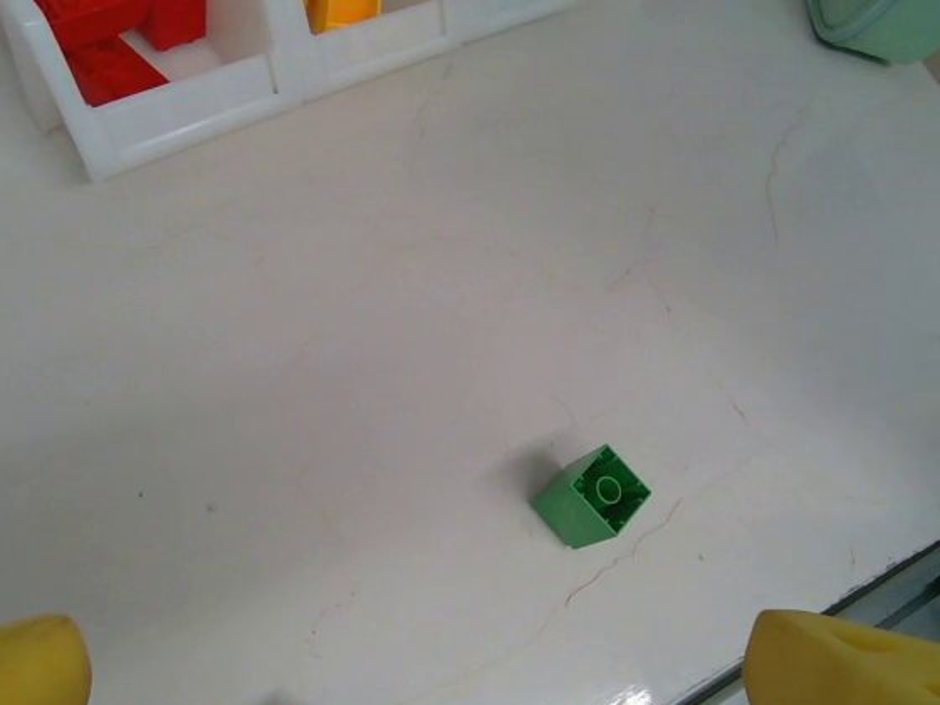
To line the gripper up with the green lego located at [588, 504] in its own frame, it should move 3.1 inches right and 3.7 inches down.
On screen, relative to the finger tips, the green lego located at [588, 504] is higher.
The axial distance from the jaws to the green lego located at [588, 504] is 6.9 inches.
